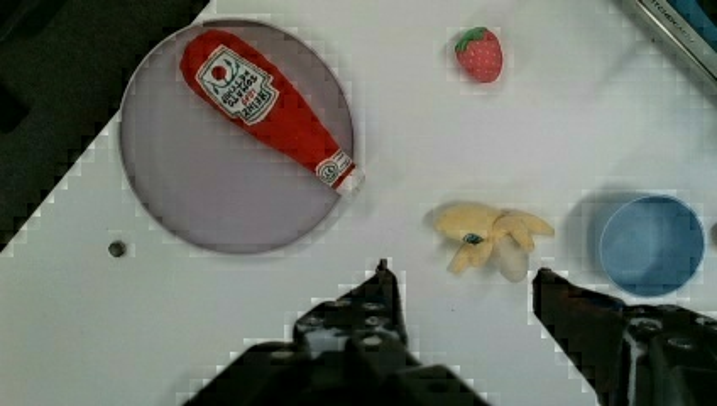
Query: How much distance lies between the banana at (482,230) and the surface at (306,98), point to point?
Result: 24.0 cm
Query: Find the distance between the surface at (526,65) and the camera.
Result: 60.0 cm
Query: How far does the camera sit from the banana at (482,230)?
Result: 57.3 cm
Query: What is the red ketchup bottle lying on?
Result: A round greyish plate
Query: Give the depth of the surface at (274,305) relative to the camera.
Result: 58.5 cm
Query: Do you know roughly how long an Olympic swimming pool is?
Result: 50 metres
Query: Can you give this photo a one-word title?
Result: Tabletop
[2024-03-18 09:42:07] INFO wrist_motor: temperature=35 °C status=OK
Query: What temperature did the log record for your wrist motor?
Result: The log recorded a wrist motor temperature of 35 °C.
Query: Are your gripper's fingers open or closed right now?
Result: They're open
